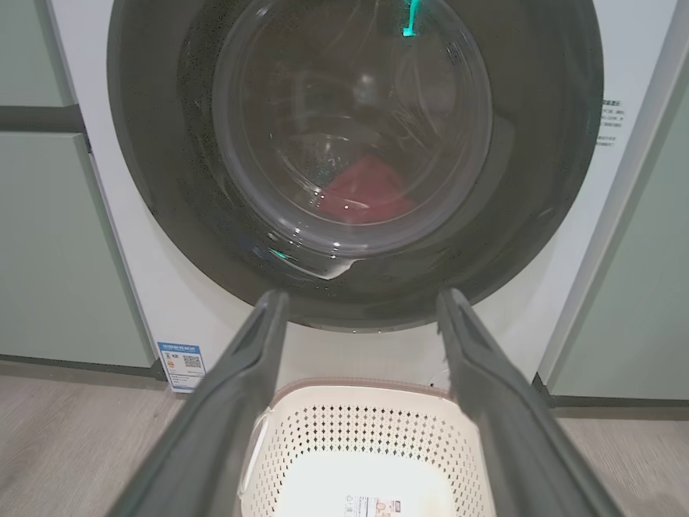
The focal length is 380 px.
The estimated depth of the blue sticker at (182, 365) from the camera is 64.5cm.
The depth of the point at (502, 49) is 33.6cm.
Measured from the camera, the round black-rimmed door at (359, 147) is 44.2cm away.
